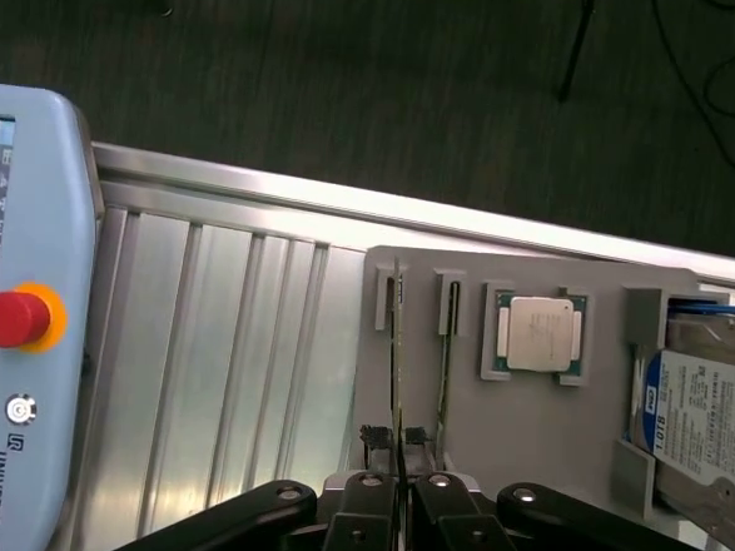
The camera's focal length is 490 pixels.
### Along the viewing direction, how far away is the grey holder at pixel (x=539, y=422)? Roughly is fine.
12 in

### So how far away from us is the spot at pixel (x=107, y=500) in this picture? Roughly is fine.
12 in

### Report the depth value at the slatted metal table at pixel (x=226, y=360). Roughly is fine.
12 in

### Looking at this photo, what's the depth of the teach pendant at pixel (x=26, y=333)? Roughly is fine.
10 in

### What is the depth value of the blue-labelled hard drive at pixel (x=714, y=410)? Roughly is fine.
9 in

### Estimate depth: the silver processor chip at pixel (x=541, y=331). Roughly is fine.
11 in

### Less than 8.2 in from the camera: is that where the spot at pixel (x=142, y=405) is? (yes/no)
No

